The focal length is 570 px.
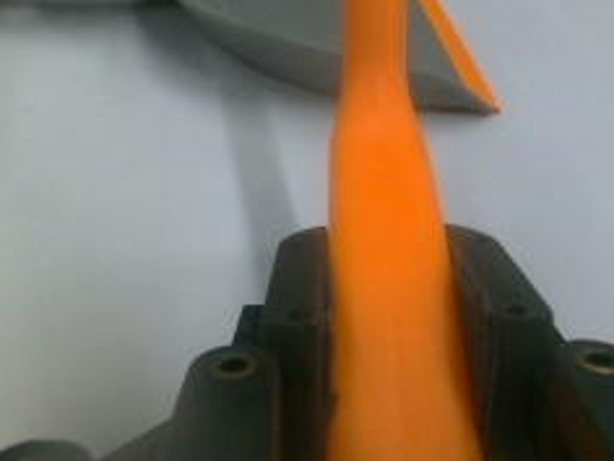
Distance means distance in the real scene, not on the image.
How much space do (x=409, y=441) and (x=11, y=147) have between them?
0.19 meters

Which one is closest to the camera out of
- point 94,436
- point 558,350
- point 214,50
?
point 558,350

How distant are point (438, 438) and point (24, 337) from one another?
12.6 centimetres

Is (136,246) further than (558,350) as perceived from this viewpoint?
Yes

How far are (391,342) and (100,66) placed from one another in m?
0.21

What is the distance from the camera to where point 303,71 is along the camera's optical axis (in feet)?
0.77

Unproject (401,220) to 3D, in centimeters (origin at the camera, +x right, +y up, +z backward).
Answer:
(1.6, 0.2, -9.2)

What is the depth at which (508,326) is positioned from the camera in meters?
0.07

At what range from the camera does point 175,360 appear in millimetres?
155

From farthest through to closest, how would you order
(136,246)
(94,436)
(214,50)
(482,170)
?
1. (214,50)
2. (482,170)
3. (136,246)
4. (94,436)

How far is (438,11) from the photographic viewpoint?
300 millimetres

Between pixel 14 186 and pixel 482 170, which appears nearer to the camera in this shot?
pixel 14 186

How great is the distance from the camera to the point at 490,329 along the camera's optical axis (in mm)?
75

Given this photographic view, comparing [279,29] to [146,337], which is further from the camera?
[279,29]

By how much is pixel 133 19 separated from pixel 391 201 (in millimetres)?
223

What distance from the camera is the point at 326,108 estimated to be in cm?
23.7

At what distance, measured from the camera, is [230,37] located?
23.9cm

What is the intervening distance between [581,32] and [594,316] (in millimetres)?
196

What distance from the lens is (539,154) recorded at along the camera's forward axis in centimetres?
22.9

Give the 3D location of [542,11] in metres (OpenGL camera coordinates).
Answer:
(0.134, 0.125, -0.317)

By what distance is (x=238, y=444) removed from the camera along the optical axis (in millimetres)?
57

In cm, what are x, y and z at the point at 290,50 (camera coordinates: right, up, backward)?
(-0.6, 7.2, -22.7)

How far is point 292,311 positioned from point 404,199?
0.03 metres
